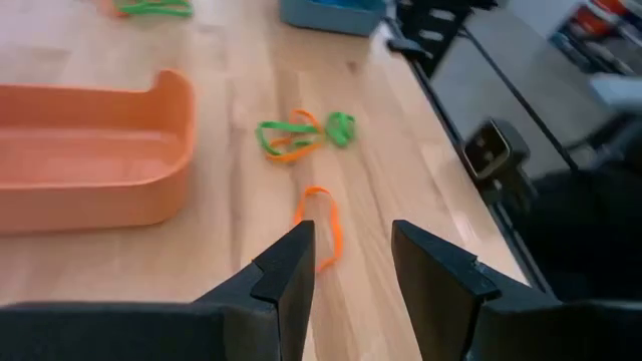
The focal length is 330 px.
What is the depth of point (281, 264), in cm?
7.3
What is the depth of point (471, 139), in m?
0.320
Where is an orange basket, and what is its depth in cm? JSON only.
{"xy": [96, 144], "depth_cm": 23.9}
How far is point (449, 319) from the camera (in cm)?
6.8
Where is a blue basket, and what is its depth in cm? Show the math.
Pixel: (348, 16)
Edge pixels: (281, 18), (380, 18)
Span in pixels = 380 - 281 = 99 px
Actual span ≈ 12.9 cm
Depth = focal length × actual span / span in pixels = 330 × 12.9 / 99 = 43.0 cm
